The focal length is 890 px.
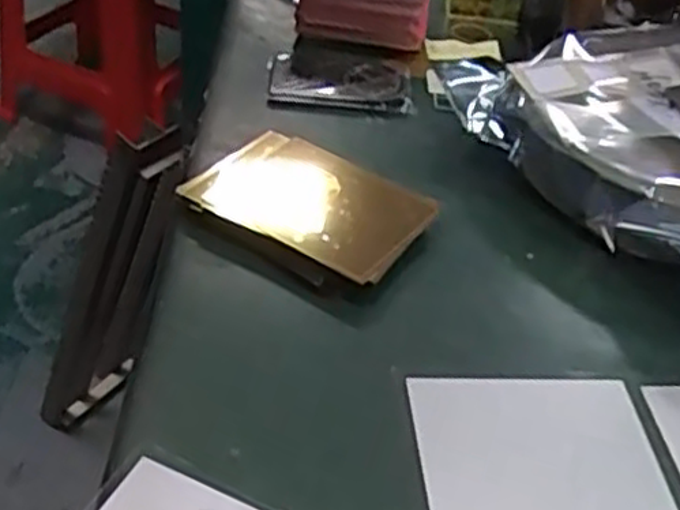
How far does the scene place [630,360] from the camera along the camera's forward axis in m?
0.410

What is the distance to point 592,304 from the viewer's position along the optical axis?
0.438 metres

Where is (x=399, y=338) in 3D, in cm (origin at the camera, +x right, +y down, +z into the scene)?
(2.7, 3.8, 40.8)

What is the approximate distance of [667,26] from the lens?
1.843 ft

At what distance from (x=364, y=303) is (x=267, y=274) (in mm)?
50

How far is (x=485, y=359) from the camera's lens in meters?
0.398

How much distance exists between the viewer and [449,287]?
0.444 meters

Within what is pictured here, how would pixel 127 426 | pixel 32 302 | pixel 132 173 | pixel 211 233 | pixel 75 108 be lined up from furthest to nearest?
pixel 75 108 → pixel 32 302 → pixel 132 173 → pixel 211 233 → pixel 127 426

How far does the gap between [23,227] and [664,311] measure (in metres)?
1.336

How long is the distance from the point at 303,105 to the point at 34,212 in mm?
1183

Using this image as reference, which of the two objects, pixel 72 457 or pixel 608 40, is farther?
pixel 72 457

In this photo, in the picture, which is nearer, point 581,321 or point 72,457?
point 581,321

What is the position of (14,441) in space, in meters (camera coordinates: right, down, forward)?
(-0.462, 0.264, 1.252)

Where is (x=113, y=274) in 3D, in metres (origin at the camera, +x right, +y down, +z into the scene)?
(-0.272, 0.024, 1.068)

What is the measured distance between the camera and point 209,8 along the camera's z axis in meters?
0.784

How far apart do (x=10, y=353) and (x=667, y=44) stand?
1.123 m

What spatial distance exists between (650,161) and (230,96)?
25.1 cm

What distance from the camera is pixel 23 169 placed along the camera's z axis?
1715 mm

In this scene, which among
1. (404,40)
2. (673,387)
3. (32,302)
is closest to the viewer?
(673,387)

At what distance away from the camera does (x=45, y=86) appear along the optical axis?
1.810 m

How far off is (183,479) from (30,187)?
1.440 meters

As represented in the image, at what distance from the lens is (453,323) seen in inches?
16.43

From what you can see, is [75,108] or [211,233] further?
[75,108]
